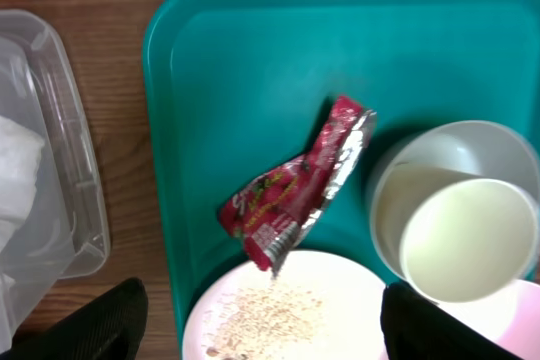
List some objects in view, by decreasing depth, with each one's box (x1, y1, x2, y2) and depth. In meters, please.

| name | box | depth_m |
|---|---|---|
| white plate | [182, 251, 386, 360] | 0.275 |
| red snack wrapper | [218, 96, 376, 275] | 0.237 |

